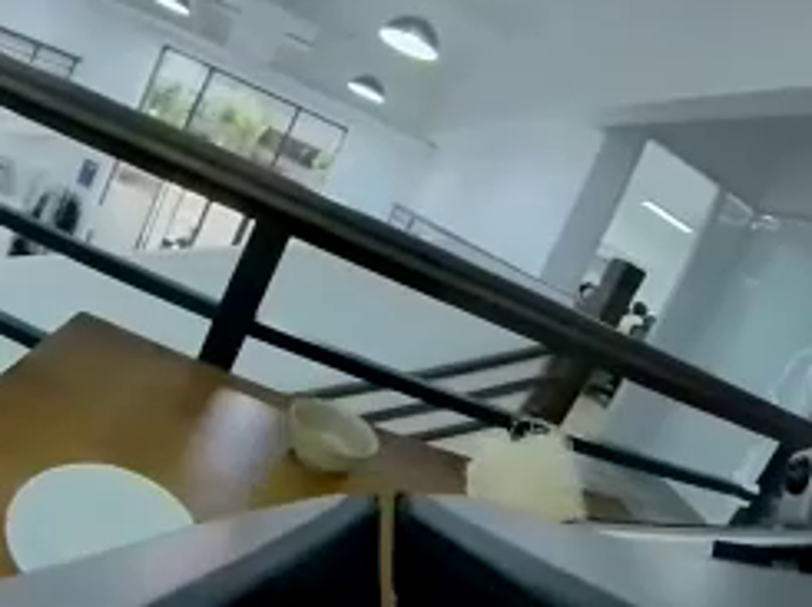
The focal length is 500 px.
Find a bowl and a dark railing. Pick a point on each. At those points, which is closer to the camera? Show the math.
Bowl: at (333, 439), depth ≈ 61.2 cm
Dark railing: at (280, 213), depth ≈ 74.1 cm
Compare the depths: 61.2 < 74.1
Answer: bowl
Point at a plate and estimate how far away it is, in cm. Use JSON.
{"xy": [74, 509], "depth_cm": 35.2}
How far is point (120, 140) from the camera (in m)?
0.685
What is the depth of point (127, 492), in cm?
40.3
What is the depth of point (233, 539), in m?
0.083
